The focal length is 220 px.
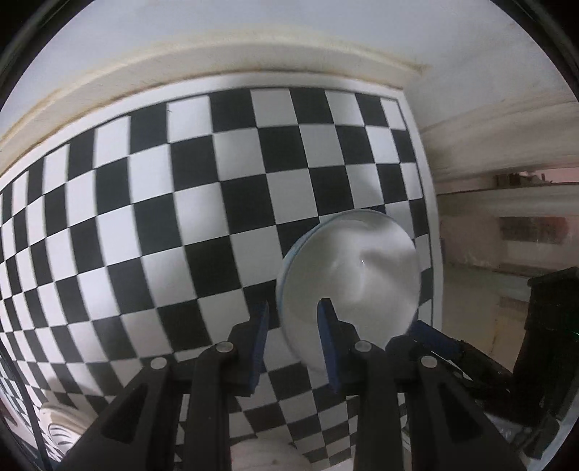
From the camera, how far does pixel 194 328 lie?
0.667 ft

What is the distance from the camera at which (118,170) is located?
0.170 meters

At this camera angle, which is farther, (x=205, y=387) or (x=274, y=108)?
(x=274, y=108)

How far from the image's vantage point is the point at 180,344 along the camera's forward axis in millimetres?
198

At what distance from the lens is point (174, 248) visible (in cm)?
19.5

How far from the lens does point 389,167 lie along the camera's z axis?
0.266 meters

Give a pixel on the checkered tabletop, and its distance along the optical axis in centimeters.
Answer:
(152,203), 18.5 centimeters

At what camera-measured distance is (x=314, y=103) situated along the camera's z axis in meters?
0.232

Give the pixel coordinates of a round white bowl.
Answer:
(349, 279)

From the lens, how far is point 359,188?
0.253 metres

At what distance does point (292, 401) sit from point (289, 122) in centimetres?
33.9

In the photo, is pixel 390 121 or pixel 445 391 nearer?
pixel 445 391

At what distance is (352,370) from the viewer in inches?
2.68

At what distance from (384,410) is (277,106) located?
10.57 inches

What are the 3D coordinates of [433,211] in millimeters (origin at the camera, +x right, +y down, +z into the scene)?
(223, -51, 297)

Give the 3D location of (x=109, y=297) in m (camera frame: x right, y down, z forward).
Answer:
(-0.193, 0.057, 0.172)

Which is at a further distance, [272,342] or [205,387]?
[272,342]

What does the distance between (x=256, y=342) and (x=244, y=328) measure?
1.2 centimetres

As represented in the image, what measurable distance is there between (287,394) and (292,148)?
29.2 cm
